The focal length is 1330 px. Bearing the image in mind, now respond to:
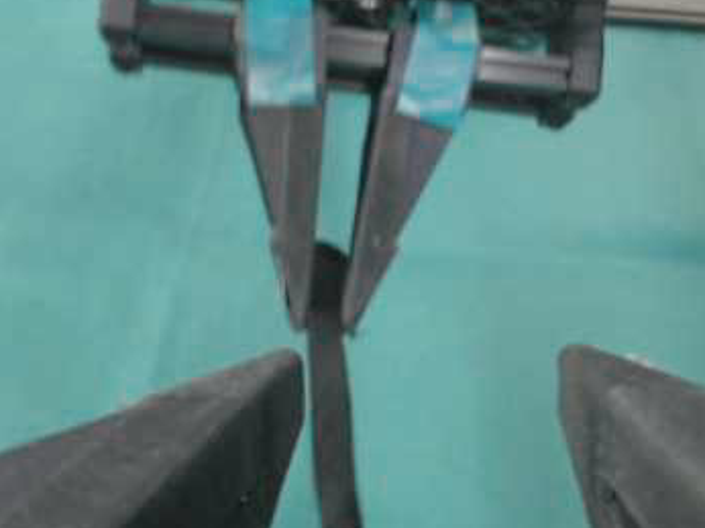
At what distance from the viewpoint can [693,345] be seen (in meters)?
0.541

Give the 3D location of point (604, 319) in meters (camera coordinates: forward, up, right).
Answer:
(0.553, -0.023, 0.106)

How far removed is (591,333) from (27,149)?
0.282 meters

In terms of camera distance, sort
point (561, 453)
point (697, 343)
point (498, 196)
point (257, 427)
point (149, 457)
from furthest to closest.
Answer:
point (498, 196)
point (697, 343)
point (561, 453)
point (257, 427)
point (149, 457)

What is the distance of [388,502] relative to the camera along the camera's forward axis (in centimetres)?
45.7

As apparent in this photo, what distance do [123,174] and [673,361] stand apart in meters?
0.268

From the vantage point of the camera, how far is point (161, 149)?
648mm

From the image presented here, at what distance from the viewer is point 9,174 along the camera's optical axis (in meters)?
0.621

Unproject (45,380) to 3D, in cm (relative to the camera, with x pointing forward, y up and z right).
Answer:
(50.2, -4.4, -11.4)

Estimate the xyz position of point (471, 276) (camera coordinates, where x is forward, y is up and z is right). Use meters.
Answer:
(0.573, -0.005, 0.052)

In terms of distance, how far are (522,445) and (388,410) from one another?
0.052m

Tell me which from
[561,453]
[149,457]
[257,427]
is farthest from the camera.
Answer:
[561,453]

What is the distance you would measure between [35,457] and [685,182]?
58.1 centimetres

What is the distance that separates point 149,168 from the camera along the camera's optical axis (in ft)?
2.077

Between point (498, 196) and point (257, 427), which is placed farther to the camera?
point (498, 196)

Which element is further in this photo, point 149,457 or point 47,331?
point 47,331

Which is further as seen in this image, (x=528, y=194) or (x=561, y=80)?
(x=528, y=194)

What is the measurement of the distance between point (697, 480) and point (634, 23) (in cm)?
73.5

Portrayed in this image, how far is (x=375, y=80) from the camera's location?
1.181 feet

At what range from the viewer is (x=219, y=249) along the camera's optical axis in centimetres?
57.9

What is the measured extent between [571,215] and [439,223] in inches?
2.54

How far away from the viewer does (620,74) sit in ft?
2.457

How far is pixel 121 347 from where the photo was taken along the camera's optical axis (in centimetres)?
52.1
